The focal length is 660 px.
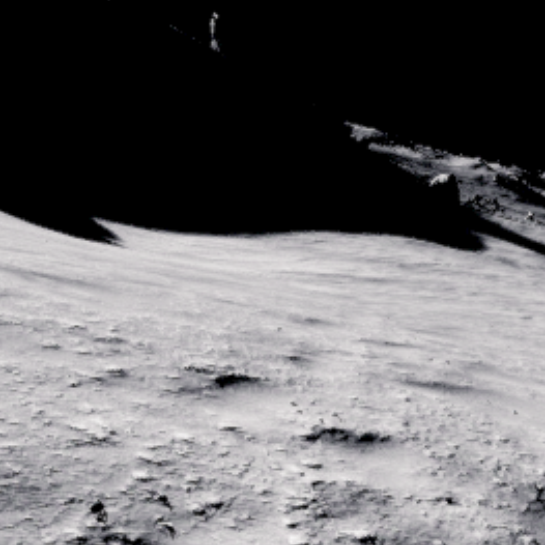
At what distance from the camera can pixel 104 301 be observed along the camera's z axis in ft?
20.7

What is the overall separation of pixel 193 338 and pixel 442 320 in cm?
881

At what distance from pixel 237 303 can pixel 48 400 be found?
16.6 ft

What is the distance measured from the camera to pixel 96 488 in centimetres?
257

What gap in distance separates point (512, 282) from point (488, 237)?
34.9m

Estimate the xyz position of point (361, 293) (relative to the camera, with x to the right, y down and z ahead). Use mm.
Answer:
(2555, 654, 18501)

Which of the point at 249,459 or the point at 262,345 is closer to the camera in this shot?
the point at 249,459

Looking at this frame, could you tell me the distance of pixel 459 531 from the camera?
2.92m

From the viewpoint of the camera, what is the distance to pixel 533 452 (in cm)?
446

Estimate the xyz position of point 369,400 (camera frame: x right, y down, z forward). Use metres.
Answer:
(0.74, 0.98, 4.88)

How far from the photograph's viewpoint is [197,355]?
5.09m

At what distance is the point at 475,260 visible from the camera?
4444 centimetres

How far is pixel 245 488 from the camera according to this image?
9.48 ft

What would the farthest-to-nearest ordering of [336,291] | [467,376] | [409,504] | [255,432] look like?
[336,291], [467,376], [255,432], [409,504]

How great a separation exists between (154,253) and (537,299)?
15009 mm

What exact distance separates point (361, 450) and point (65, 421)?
5.32 ft

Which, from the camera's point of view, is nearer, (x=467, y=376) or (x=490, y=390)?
(x=490, y=390)

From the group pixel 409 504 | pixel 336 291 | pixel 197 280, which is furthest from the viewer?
pixel 336 291

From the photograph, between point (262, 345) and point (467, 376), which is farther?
point (467, 376)

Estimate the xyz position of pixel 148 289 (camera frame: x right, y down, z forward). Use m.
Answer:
(-1.40, 0.22, 7.70)

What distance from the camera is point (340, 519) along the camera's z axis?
2.79 m

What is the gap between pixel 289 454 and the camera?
11.1 ft

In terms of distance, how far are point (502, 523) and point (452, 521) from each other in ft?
0.99
